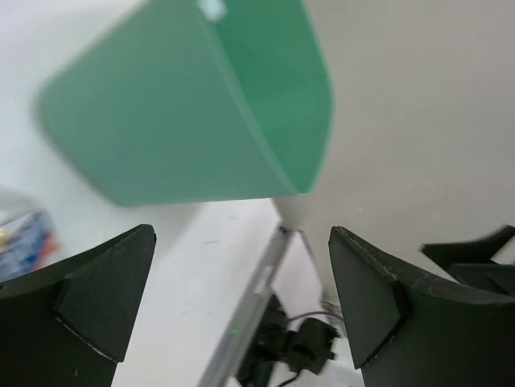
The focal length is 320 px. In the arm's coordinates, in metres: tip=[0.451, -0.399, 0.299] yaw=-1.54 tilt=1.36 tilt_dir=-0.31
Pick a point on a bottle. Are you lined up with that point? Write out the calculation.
Bottle: pixel (29, 246)
Where the gripper would land if it went straight down: (31, 256)
Offset right in the picture: about -0.003 m
Offset up in the picture: about 0.008 m
Picture right, in the arm's axes = (cos(yaw), sin(yaw)) = (cos(-1.54), sin(-1.54)) = (0.031, -1.000)
Picture up, in the arm's axes = (-sin(yaw), cos(yaw)) = (1.000, 0.031)
Move = offset right * picture right + offset up * picture up = -0.003 * (0.031, -1.000) + 0.008 * (1.000, 0.031) = (0.008, 0.003) m
New position = tip + move = (0.451, -0.399) + (0.008, 0.003) = (0.459, -0.396) m
Length of the move = sqrt(0.008^2 + 0.003^2) = 0.009 m
Lined up (within 0.02 m)? 0.009 < 0.02, so yes
